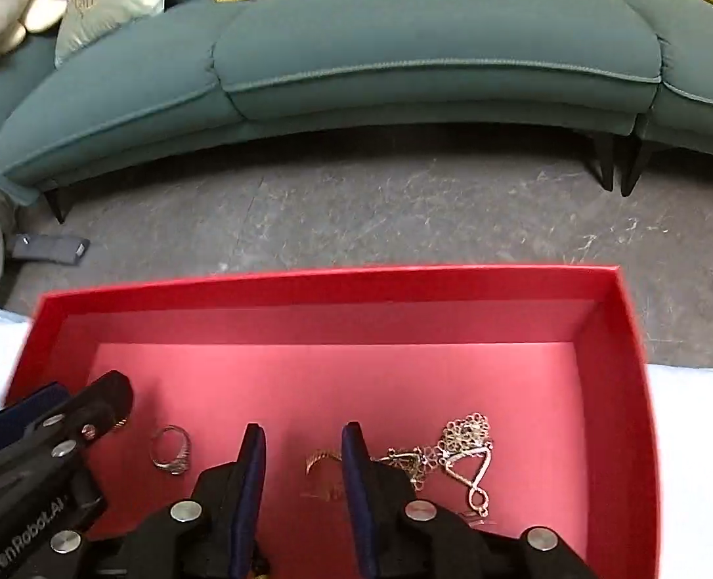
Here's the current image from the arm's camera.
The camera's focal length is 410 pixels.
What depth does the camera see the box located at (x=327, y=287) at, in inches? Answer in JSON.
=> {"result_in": 5.3}
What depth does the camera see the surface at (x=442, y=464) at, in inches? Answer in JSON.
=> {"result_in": 5.2}
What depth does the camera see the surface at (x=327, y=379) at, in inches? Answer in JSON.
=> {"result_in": 6.2}
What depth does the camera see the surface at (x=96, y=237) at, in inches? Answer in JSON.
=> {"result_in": 35.5}
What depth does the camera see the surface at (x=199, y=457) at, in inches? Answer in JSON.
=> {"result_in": 5.8}
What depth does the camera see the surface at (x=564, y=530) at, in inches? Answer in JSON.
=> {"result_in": 4.4}
